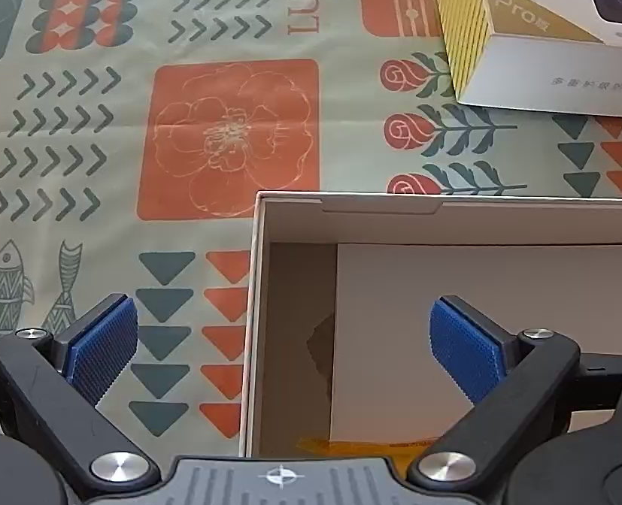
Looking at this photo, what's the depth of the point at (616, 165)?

30.9 cm

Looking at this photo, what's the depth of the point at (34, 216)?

29.2 cm

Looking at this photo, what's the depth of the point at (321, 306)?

27.6 cm

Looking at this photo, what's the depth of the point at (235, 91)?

31.6 cm

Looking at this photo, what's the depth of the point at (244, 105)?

31.3 cm

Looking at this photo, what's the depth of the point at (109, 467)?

6.4 cm

